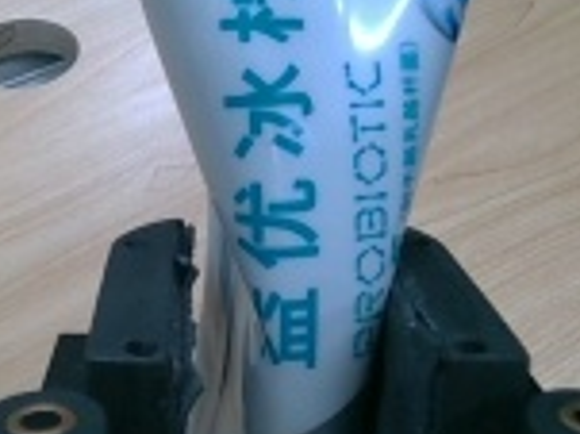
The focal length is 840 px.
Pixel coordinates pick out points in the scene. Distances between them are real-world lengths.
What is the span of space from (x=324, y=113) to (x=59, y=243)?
21.1 cm

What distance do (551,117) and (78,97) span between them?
186 mm

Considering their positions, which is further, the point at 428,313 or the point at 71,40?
the point at 71,40

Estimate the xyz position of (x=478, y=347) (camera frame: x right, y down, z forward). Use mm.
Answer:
(17, 12, 81)

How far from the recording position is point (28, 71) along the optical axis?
0.339 m

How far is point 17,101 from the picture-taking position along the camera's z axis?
0.323 metres

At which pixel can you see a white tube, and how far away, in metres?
(313, 71), 0.079 metres

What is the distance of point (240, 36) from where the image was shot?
0.077m

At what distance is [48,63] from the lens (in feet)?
1.130

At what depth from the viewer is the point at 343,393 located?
0.090 metres

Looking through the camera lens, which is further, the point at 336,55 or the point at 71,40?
the point at 71,40

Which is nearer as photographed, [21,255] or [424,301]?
[424,301]

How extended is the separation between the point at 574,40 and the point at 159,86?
0.181 meters

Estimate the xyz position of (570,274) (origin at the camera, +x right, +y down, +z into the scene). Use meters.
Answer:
(0.090, 0.019, 0.285)

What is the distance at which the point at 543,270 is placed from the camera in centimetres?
28.4

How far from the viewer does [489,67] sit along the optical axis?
0.362 metres

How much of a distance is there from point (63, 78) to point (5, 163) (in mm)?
54

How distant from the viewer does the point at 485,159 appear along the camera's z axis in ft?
1.052
